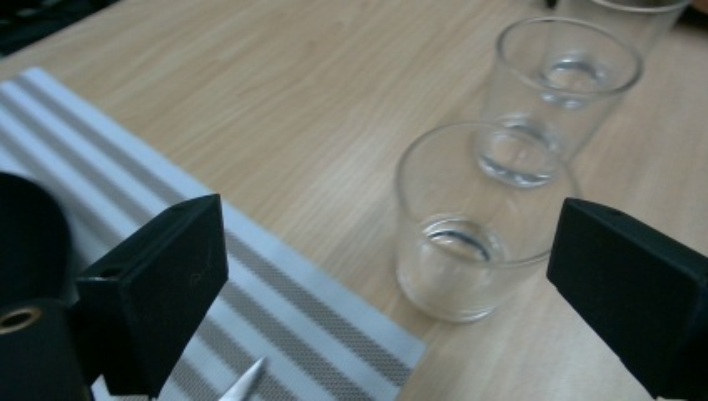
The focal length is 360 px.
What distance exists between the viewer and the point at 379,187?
0.839 feet

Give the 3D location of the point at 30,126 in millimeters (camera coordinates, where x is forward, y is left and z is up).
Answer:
(311, 279, 64)

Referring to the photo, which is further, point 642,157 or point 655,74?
point 655,74

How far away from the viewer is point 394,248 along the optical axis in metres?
0.228

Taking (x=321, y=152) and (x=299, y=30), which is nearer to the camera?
(x=321, y=152)

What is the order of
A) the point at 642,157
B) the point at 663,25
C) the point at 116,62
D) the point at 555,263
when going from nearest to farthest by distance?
1. the point at 555,263
2. the point at 663,25
3. the point at 642,157
4. the point at 116,62

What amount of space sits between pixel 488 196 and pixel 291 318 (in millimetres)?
131

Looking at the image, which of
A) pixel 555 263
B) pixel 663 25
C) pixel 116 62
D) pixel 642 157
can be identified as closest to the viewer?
pixel 555 263

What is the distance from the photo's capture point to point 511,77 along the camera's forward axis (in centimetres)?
19.4

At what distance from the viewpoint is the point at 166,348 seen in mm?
70

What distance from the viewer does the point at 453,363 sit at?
18.8 centimetres

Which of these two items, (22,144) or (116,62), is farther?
(116,62)

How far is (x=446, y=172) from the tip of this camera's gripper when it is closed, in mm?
88

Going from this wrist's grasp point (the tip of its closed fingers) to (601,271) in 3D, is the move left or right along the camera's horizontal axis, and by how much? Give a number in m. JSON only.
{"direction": "right", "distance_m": 0.044}

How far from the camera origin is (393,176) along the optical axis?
261 mm

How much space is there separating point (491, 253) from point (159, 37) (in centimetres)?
39.2

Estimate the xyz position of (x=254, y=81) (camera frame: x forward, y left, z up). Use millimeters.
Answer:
(332, 90, 109)

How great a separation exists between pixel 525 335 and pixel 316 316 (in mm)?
115

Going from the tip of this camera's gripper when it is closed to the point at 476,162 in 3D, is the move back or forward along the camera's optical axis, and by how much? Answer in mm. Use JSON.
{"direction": "forward", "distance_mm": 70}

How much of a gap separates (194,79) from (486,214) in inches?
11.27

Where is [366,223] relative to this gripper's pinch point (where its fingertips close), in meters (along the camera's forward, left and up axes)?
(0.127, 0.001, -0.009)

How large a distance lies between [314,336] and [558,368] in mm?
128

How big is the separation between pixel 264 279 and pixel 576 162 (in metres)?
0.231

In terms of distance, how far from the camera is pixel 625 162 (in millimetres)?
256

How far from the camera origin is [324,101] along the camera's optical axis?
311 millimetres

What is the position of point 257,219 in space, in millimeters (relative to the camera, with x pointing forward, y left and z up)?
(246, 64, -13)

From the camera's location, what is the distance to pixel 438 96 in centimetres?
30.7
